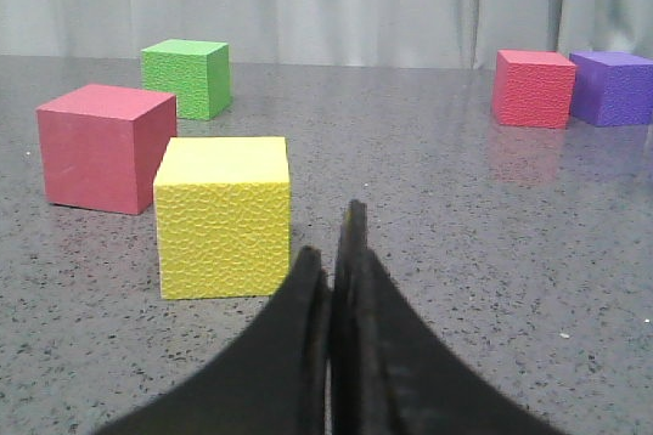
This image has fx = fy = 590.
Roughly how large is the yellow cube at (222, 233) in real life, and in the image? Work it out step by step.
Physical size ≈ 8.2 cm
Edge pixels: (222, 137), (222, 295)
Apparent size = 295 − 137 = 158 px
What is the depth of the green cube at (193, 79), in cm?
55.0
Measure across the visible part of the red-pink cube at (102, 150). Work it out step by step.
Physical size ≈ 8.3 cm
Edge pixels: (95, 209), (110, 85)
Apparent size = √((110 − 95)² + (209 − 85)²) = 125 px
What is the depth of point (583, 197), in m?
0.412
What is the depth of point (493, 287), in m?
0.302
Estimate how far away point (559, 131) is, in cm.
54.9
